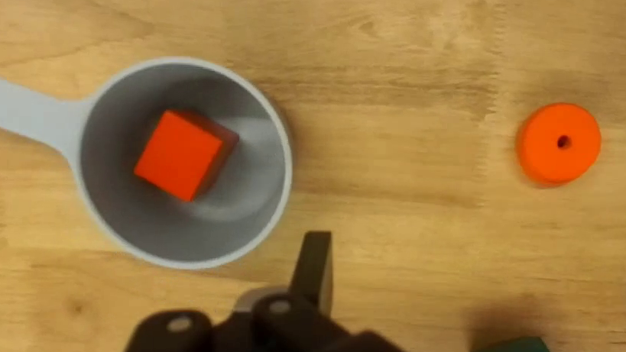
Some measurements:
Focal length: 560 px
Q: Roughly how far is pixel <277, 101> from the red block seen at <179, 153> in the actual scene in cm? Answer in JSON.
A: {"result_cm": 5.8}
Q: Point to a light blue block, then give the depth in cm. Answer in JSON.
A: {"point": null, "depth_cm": null}
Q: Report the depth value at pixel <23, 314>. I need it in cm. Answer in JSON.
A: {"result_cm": 31.3}
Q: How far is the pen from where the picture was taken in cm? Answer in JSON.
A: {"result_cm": null}
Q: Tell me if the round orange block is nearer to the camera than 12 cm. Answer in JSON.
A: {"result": false}
